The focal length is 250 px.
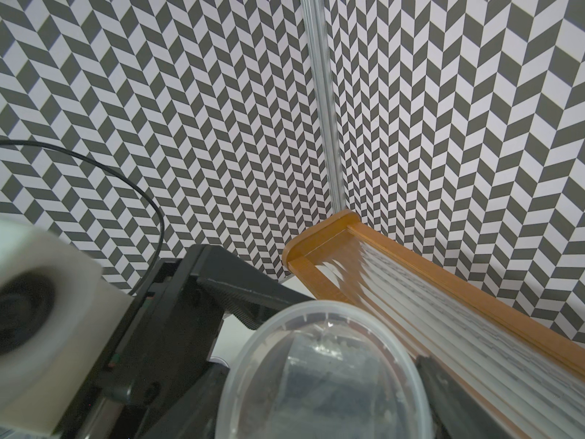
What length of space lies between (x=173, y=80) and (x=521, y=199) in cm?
55.4

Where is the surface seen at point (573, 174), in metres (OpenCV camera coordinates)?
(0.307, -0.046, 0.258)

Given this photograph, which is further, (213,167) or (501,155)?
(213,167)

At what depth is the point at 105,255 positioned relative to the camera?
501 millimetres

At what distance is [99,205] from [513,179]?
65.7 cm

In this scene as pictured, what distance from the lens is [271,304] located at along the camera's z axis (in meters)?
0.124

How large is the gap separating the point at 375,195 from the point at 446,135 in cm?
21.8

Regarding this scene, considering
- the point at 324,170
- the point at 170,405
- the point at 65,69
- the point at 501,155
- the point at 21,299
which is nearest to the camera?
the point at 21,299

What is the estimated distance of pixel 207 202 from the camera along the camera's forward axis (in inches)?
21.86

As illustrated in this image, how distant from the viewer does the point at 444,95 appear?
0.344m

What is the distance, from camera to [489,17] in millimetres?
272

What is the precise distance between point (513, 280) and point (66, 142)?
2.374 feet

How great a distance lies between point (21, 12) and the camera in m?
0.343

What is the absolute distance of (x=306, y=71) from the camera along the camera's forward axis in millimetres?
537

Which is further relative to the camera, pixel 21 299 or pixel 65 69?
pixel 65 69

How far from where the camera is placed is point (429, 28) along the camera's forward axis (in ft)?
1.081

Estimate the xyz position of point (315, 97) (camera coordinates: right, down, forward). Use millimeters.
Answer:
(55, -259, 569)

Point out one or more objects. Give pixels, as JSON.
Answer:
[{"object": "ribbed shelf", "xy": [432, 288]}]
